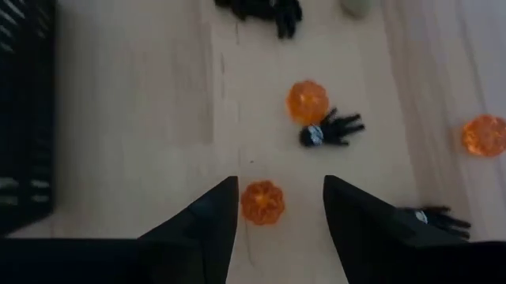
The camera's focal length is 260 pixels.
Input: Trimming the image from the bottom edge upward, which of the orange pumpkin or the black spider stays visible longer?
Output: the black spider
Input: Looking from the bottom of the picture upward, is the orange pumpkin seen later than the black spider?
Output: no
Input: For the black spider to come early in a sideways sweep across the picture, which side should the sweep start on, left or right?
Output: right
